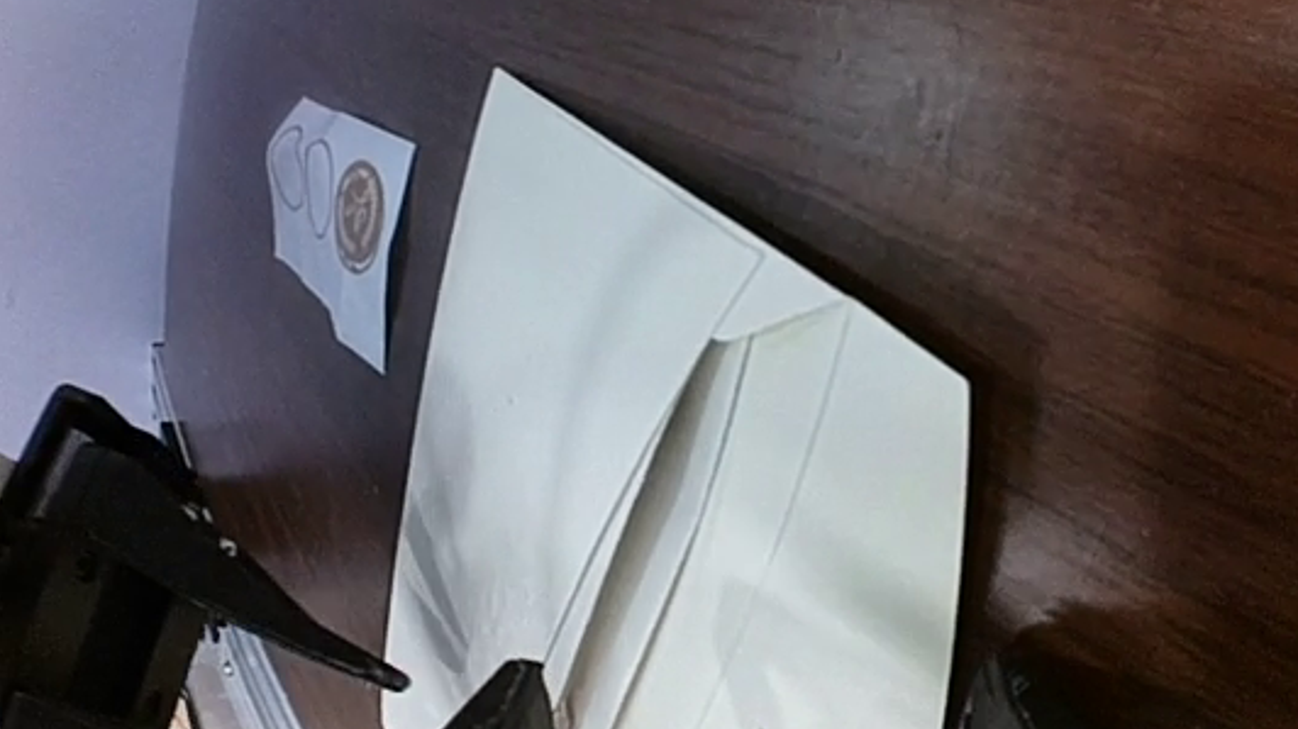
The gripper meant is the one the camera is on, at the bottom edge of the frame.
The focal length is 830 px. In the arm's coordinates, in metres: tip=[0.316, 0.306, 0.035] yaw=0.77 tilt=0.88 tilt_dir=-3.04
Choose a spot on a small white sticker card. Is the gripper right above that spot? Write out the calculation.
Small white sticker card: at (335, 169)
Spot straight below the gripper: (861, 661)
Offset right in the image ≈ -0.184 m
Offset up in the image ≈ 0.099 m
Image right, in the arm's axes = (cos(yaw), sin(yaw)) = (cos(0.77), sin(0.77)) = (0.718, 0.696)
Image up, in the arm's axes = (-sin(yaw), cos(yaw)) = (-0.696, 0.718)
Move = offset right × image right + offset up × image up = -0.184 × (0.718, 0.696) + 0.099 × (-0.696, 0.718) = (-0.201, -0.057) m
Goal = tip + move = (0.316, 0.306) + (-0.201, -0.057) = (0.115, 0.249) m
Length of the move = √((-0.201)² + (-0.057)²) = 0.209 m
Lined up (within 0.02 m)? 0.209 ≥ 0.02, so no
